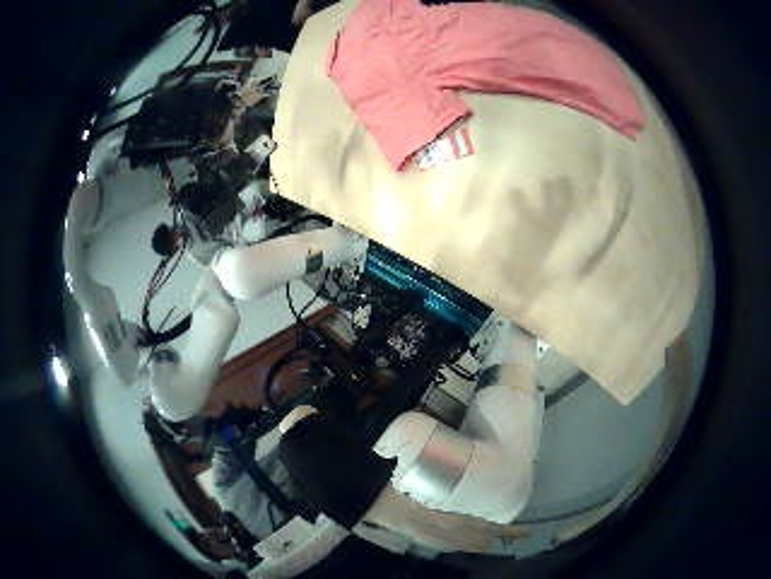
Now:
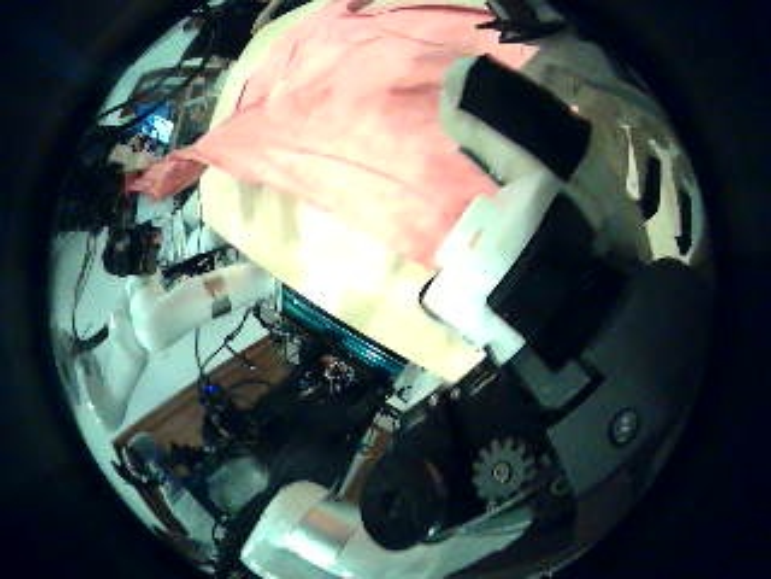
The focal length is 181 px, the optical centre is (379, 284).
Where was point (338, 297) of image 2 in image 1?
[436, 253]
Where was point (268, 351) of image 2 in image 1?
[320, 322]
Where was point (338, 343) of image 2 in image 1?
[418, 304]
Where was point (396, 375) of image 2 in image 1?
[473, 332]
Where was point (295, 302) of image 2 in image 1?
[377, 264]
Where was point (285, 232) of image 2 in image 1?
[384, 196]
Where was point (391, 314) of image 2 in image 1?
[485, 267]
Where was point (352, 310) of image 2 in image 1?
[449, 264]
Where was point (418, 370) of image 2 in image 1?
[494, 324]
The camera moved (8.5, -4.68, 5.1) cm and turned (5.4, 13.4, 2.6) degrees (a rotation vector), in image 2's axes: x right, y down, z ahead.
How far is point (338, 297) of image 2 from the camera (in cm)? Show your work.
In image 1: (436, 253)
Lens distortion: small
Without the rotation = (436, 253) rotated by (-5.4, -13.4, -2.6) degrees = (391, 270)
Shift in x = 391 - 338 = 53 px
Pixels from centre = 391 - 379 = 12 px
Depth = (focal length * move right - pixels from centre * move ahead) / shift = (181 * 8.5 - 12 * 5.1) / 53 = (1538.5 - 61.2) / 53 = 1477.3 / 53 = 27.9 cm
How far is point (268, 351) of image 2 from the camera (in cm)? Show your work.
In image 1: (320, 322)
Lens distortion: too large to triangulate
Depth by eye ~ 148.2 cm
